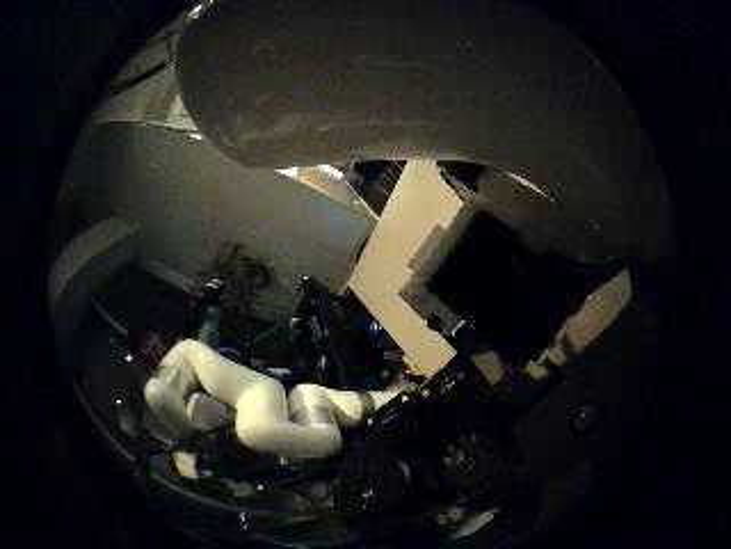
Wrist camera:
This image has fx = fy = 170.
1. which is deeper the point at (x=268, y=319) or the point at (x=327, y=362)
the point at (x=268, y=319)
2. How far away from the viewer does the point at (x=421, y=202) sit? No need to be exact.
roughly 70cm
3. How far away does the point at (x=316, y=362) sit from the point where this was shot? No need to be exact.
roughly 73cm
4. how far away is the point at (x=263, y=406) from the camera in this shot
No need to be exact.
roughly 21cm
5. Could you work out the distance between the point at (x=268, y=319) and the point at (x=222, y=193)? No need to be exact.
roughly 169cm
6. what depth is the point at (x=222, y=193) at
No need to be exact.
roughly 133cm
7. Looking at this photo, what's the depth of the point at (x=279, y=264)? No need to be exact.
roughly 190cm
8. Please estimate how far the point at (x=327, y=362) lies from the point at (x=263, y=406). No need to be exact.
roughly 47cm
